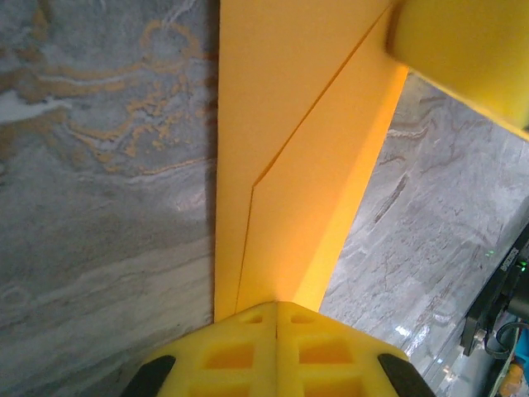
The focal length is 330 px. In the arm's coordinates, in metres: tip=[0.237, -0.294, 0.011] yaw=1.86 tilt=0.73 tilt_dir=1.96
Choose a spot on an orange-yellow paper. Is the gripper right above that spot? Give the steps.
Orange-yellow paper: pixel (311, 84)
Going straight down, the gripper lands at: (270, 318)
Error right in the image ≈ 0.010 m
Error up in the image ≈ 0.064 m
Image right, in the arm's axes = (cos(yaw), sin(yaw)) = (cos(1.86), sin(1.86)) = (-0.285, 0.958)
Image up, in the arm's axes = (-sin(yaw), cos(yaw)) = (-0.958, -0.285)
Move = error right × image right + error up × image up = 0.010 × (-0.285, 0.958) + 0.064 × (-0.958, -0.285) = (-0.064, -0.009) m
Target = tip + move = (0.237, -0.294) + (-0.064, -0.009) = (0.173, -0.303) m
Length of the move = √((-0.064)² + (-0.009)²) = 0.065 m
Lined up (within 0.02 m)? 0.065 ≥ 0.02, so no
